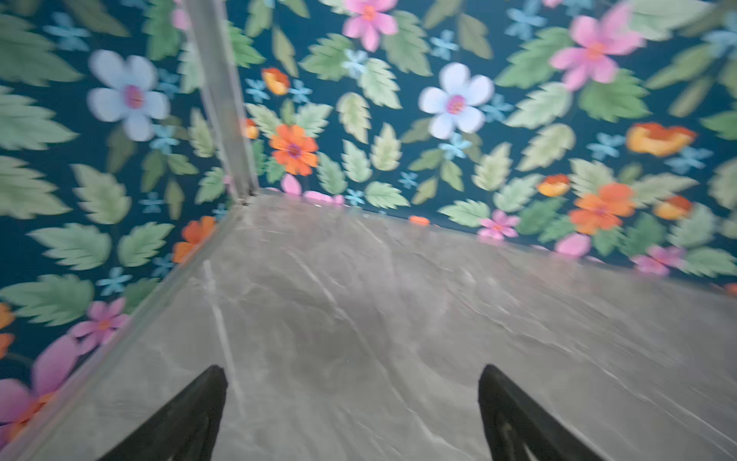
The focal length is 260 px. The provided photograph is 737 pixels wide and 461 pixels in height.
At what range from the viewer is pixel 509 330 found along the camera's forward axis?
1.042 feet

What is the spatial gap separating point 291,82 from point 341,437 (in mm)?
428

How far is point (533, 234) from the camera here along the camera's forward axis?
437mm

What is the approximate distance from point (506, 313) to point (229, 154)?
1.656ft

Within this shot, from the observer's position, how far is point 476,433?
24.0cm

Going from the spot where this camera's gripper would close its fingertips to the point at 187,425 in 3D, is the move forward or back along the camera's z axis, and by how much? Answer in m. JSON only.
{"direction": "back", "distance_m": 0.030}

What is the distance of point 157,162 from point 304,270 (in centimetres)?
24.3

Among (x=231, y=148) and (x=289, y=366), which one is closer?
(x=289, y=366)

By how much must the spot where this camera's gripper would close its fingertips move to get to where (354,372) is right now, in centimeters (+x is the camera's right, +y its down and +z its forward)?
(0.0, 8.6, 17.7)

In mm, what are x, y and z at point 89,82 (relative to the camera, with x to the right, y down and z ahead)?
(-275, -148, 266)

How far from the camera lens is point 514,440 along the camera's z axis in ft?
0.259

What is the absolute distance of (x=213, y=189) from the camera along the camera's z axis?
1.502ft

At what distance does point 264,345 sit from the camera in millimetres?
285

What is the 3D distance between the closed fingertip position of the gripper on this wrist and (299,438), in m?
0.187

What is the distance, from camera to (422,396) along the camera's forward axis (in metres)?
0.259

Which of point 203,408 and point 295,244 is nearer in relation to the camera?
point 203,408

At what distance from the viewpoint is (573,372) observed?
287 millimetres

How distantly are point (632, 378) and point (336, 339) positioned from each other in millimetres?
335

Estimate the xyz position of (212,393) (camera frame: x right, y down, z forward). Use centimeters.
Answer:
(-4.2, 4.4, 7.6)

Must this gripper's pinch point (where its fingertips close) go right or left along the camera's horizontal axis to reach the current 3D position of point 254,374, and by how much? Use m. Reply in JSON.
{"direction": "left", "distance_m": 0.102}

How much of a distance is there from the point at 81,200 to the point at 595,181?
65.4 cm

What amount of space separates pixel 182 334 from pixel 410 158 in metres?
0.380

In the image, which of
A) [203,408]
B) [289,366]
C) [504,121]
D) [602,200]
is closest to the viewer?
[203,408]

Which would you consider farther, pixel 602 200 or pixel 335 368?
pixel 602 200

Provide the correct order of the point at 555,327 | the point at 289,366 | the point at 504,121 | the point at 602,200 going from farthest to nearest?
the point at 602,200 → the point at 504,121 → the point at 555,327 → the point at 289,366

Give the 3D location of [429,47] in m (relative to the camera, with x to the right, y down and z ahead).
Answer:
(0.096, -0.222, 0.325)

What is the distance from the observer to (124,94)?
298 millimetres
